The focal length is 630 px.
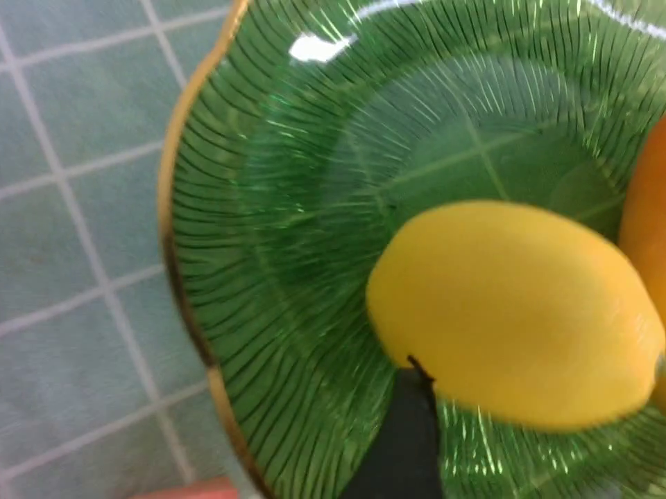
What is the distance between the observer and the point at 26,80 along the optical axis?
8.84 inches

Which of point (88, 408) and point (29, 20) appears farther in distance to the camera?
point (29, 20)

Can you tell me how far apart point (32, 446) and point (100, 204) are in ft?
0.259

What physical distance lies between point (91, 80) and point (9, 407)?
11.3 centimetres

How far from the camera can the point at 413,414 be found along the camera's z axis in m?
0.093

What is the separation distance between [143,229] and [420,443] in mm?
155

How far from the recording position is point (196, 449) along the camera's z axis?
20.2 cm

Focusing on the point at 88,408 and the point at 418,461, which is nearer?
the point at 418,461

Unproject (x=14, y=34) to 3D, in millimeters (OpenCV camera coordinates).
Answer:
(-111, -75, 229)

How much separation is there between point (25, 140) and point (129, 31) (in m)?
0.054

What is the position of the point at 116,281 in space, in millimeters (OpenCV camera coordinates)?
(-72, 11, 213)

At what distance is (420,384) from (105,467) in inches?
5.26

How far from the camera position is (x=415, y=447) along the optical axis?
0.278 ft

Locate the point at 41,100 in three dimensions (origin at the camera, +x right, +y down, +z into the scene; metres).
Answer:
(-0.099, -0.051, 0.223)

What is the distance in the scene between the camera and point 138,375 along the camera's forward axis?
0.676ft

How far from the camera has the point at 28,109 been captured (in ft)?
0.729

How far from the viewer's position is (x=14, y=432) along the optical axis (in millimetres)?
198

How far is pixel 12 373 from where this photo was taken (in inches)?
7.93

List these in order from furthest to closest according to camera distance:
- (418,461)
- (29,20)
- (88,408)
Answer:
(29,20)
(88,408)
(418,461)

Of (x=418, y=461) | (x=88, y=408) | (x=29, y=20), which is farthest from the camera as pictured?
(x=29, y=20)

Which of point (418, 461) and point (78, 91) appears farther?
point (78, 91)

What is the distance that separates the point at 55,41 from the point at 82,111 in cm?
2.8

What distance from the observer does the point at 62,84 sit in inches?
8.90
